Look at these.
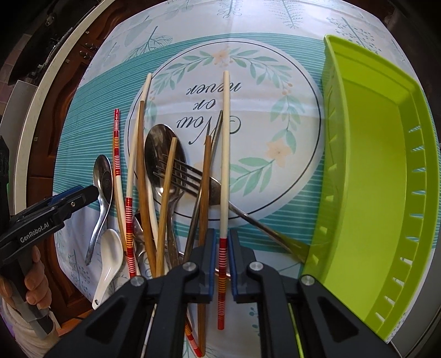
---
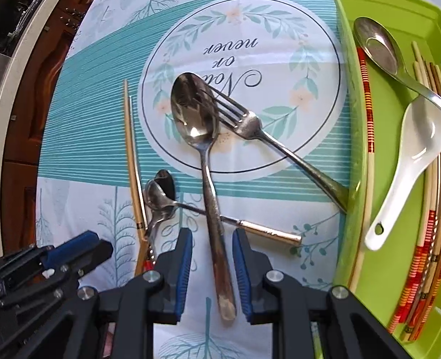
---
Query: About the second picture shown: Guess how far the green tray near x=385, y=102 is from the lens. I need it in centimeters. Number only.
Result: 12.5
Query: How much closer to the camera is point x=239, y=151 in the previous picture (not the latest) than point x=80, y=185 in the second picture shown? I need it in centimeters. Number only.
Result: 10.4
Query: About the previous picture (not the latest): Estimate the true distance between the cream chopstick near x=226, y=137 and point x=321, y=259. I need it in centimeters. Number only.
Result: 11.1
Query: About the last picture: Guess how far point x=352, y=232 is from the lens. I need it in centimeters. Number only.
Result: 10.1
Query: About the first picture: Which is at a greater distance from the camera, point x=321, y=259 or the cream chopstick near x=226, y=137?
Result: cream chopstick near x=226, y=137
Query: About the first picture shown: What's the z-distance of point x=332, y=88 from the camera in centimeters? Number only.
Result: 8.4
